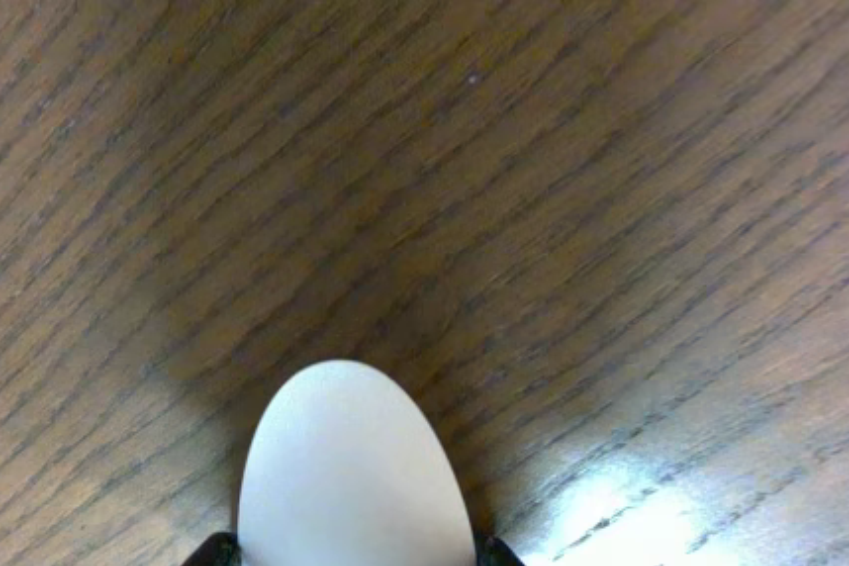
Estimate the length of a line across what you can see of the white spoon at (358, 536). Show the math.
Real size ≈ 3.4 cm
Opposite edges: (238, 536), (471, 536)
Size in pixels = 471 - 238 = 233 px
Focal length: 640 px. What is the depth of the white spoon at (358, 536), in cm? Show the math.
Distance = focal length · real size / size in pixels = 640 · 3.4 / 233 = 9.3 cm
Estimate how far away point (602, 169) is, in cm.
7.6
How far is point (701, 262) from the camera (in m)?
0.078
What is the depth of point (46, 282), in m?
0.092
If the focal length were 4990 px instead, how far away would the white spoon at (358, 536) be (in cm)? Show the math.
Distance = focal length · real size / size in pixels = 4990 · 3.4 / 233 = 72.8 cm
